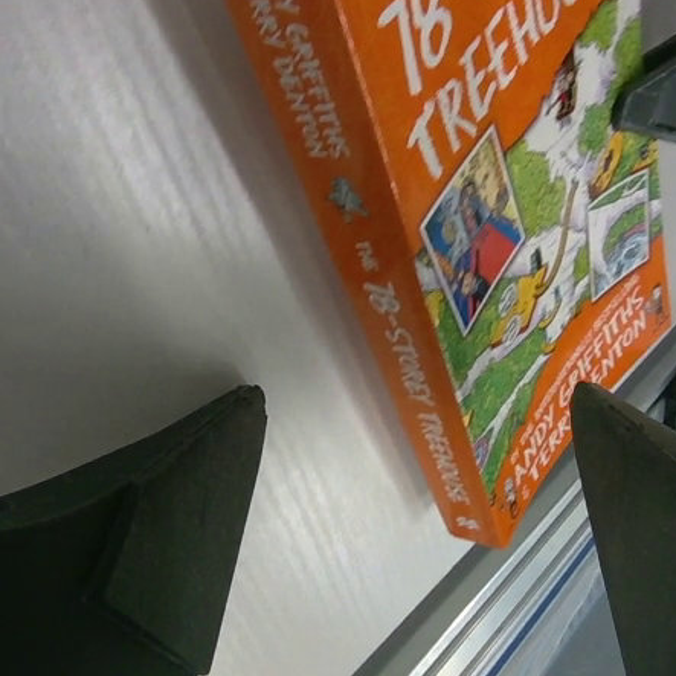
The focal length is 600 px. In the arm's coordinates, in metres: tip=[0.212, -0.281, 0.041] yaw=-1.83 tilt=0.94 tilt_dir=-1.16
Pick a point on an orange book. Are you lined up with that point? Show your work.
Orange book: at (441, 89)
Where the gripper would land, going straight down: (333, 364)
Offset right in the image ≈ 0.010 m
Offset up in the image ≈ 0.072 m
Image right, in the arm's axes = (cos(yaw), sin(yaw)) = (cos(-1.83), sin(-1.83)) = (-0.256, -0.967)
Image up, in the arm's axes = (-sin(yaw), cos(yaw)) = (0.967, -0.256)
Move = offset right × image right + offset up × image up = 0.010 × (-0.256, -0.967) + 0.072 × (0.967, -0.256) = (0.067, -0.028) m
New position = tip + move = (0.212, -0.281) + (0.067, -0.028) = (0.279, -0.309) m
Distance to move = √(0.067² + (-0.028)²) = 0.073 m
Lined up (within 0.02 m)? 0.073 ≥ 0.02, so no
